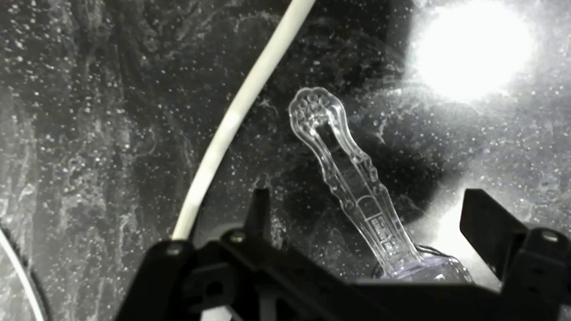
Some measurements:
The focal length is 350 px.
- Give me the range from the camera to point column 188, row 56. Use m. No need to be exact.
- approx. 0.18 m
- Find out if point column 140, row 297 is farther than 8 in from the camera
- no
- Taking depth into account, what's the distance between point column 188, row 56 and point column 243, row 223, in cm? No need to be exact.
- approx. 10 cm
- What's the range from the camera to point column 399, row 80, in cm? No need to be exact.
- approx. 17 cm
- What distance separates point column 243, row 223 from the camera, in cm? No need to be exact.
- approx. 20 cm
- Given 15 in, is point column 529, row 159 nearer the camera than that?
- yes
